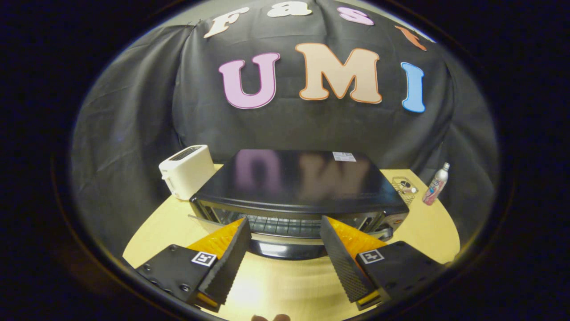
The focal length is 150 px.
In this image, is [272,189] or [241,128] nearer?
[272,189]

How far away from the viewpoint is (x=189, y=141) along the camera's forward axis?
772 mm

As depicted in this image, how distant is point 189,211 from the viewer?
0.401 m

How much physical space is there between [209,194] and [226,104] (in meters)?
0.609

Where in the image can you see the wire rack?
[285, 225]

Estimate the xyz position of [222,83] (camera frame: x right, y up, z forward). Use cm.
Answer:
(-33.5, 48.3, 56.9)

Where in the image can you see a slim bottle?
(436, 184)

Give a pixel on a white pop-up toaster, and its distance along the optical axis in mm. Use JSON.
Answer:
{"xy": [187, 171], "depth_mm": 447}

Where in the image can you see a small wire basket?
(405, 187)

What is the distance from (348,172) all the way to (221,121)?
2.247 feet

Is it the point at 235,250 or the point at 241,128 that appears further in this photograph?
the point at 241,128

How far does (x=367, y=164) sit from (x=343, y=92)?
0.416 meters

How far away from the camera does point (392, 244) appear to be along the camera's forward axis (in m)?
0.068

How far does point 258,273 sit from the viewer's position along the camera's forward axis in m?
0.226

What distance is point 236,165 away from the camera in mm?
316

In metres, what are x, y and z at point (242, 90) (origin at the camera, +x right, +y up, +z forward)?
(-0.217, 0.415, 0.583)

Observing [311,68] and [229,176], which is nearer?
[229,176]

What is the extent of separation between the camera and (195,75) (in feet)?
1.791

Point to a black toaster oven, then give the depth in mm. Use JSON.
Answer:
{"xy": [294, 178], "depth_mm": 266}

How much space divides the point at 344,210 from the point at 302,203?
0.062 metres

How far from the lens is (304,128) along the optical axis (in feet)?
2.112

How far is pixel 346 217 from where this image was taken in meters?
0.185

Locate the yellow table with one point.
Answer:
(427, 227)
